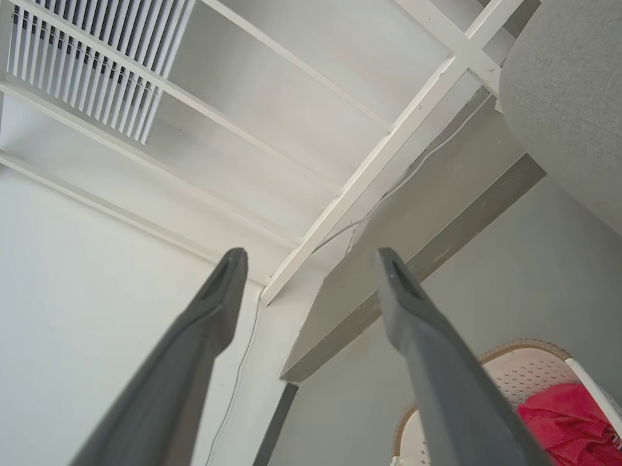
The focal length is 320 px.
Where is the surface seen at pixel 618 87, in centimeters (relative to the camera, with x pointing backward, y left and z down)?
(-21.3, -21.0, -9.9)

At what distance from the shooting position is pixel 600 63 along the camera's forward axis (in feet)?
0.75

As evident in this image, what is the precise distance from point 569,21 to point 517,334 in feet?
1.44

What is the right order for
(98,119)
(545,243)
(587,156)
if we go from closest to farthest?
(587,156) < (545,243) < (98,119)

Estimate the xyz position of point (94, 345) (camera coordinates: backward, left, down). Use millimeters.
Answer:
(-805, 575, 301)

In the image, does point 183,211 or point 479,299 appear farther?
point 183,211

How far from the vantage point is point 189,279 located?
3.012 feet

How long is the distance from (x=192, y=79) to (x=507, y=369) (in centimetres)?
95.1

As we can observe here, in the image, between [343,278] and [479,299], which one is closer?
[479,299]

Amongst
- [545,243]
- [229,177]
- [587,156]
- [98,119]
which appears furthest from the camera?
[229,177]

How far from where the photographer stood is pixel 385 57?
832 millimetres

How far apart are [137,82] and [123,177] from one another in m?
0.28

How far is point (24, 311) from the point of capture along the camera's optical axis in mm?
745

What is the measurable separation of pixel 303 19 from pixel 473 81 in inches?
18.04

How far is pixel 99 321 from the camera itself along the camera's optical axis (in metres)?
0.81

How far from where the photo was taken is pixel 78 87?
0.71 metres

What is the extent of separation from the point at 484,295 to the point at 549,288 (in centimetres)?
11.4

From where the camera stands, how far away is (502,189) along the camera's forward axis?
62.3 centimetres

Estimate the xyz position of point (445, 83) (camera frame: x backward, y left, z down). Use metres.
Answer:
(-0.637, -0.269, -0.300)

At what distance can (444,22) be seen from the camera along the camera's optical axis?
58.2cm

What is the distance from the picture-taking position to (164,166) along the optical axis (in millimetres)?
747

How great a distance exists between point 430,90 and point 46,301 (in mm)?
1038

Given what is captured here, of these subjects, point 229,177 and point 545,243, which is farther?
point 229,177
